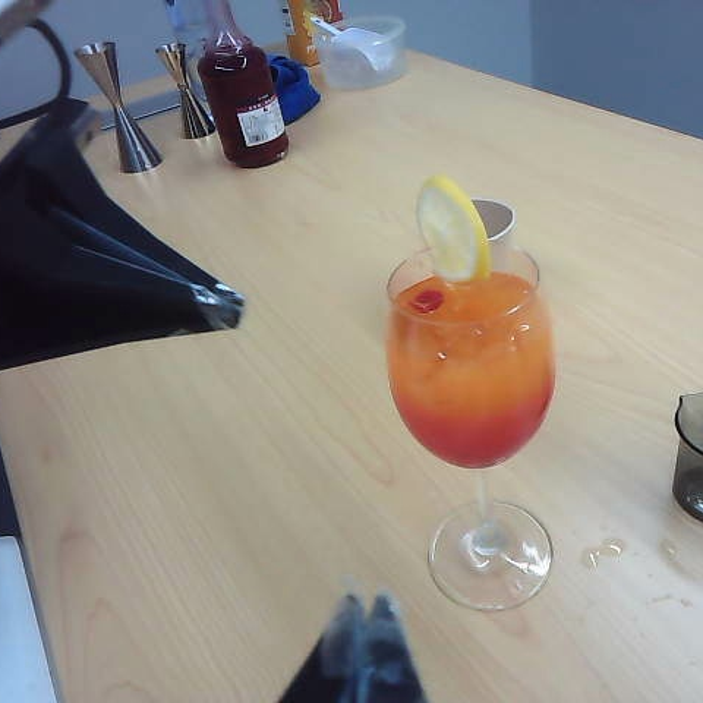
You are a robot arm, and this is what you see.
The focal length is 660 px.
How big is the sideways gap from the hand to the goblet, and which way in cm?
Right 2 cm
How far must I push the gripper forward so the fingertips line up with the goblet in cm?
16 cm
